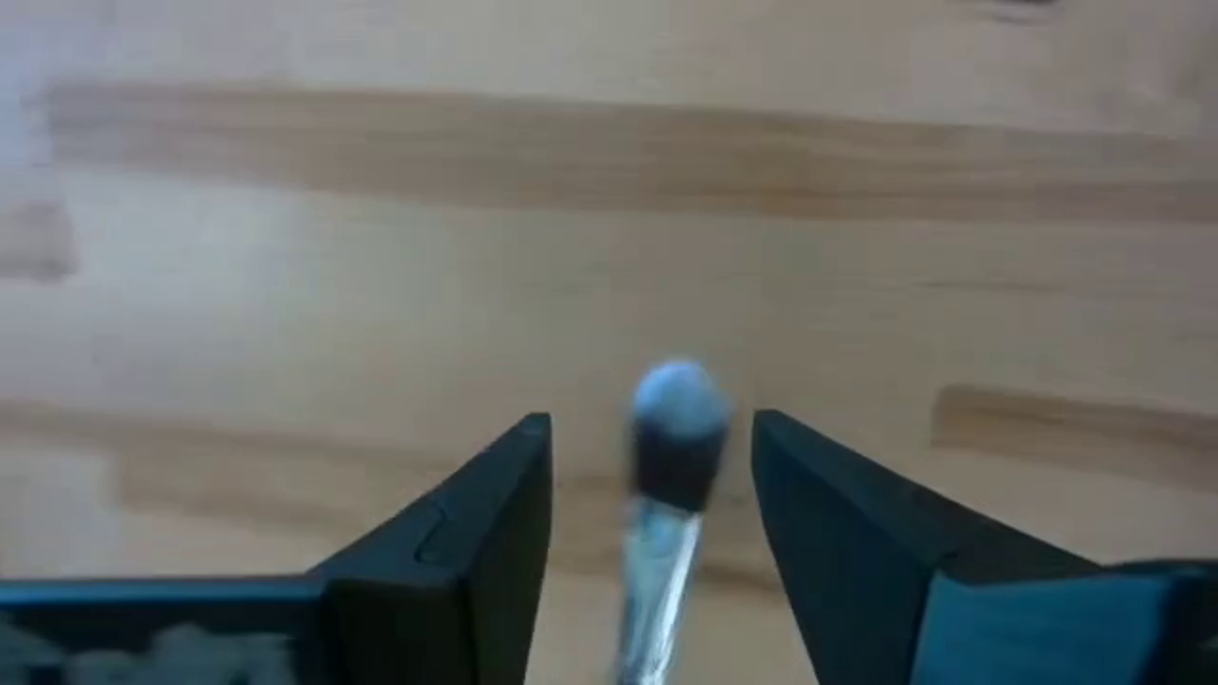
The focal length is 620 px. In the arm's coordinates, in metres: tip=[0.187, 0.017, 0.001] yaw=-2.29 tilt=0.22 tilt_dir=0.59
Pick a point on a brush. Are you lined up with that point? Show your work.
Brush: at (663, 499)
Going straight down, the gripper lands at: (679, 394)
Offset right in the picture: about -0.002 m
Offset up in the picture: about -0.026 m
Picture right, in the arm's axes = (cos(yaw), sin(yaw)) = (cos(-2.29), sin(-2.29)) = (-0.659, -0.752)
Picture up, in the arm's axes = (-sin(yaw), cos(yaw)) = (0.752, -0.659)
Move = offset right * picture right + offset up * picture up = -0.002 * (-0.659, -0.752) + (-0.026) * (0.752, -0.659) = (-0.018, 0.019) m
Goal = tip + move = (0.187, 0.017) + (-0.018, 0.019) = (0.169, 0.036) m
Length of the move = sqrt((-0.018)^2 + 0.019^2) = 0.026 m
Lined up (within 0.02 m)? 0.026 >= 0.02, so no
